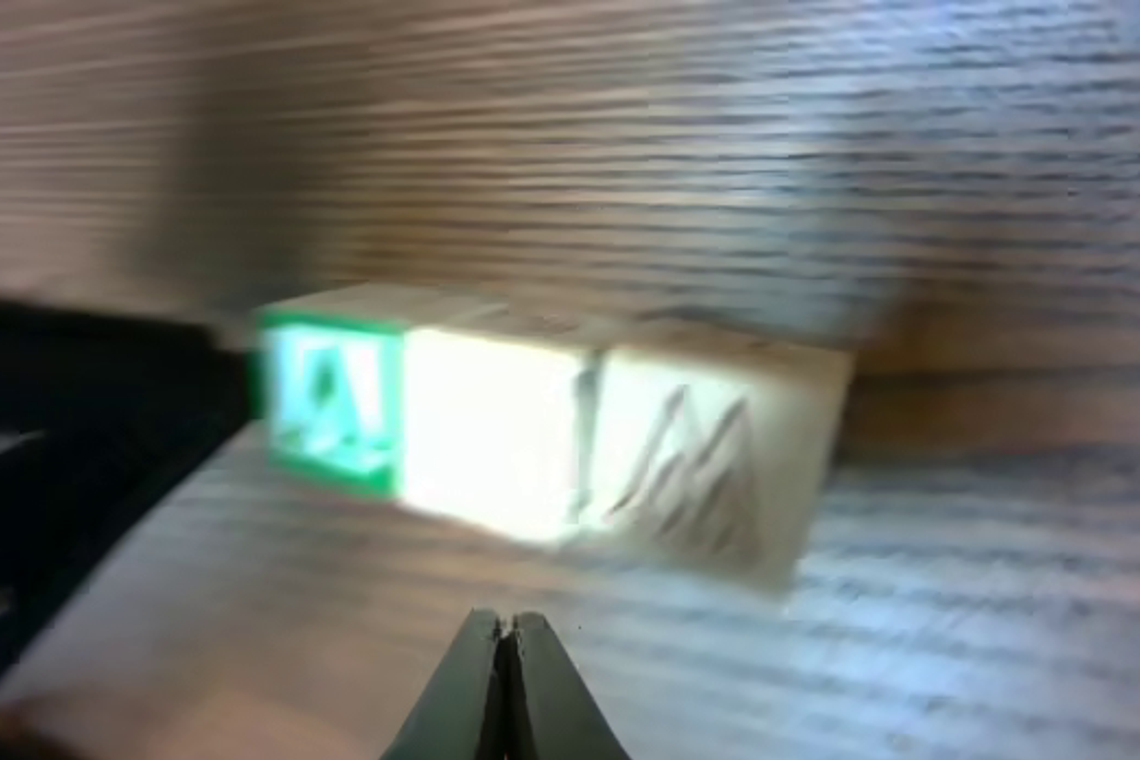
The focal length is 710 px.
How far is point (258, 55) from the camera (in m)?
0.151
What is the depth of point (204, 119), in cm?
16.3
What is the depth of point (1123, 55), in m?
0.087
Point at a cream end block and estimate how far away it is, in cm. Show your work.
Location: (719, 407)
Opposite edges: (597, 418), (824, 475)
Apparent span = √((824 - 597)² + (475 - 418)²) = 234 px
Physical span ≈ 3.0 cm
Depth = focal length · physical span / apparent span = 710 · 3.0 / 234 = 9.1 cm
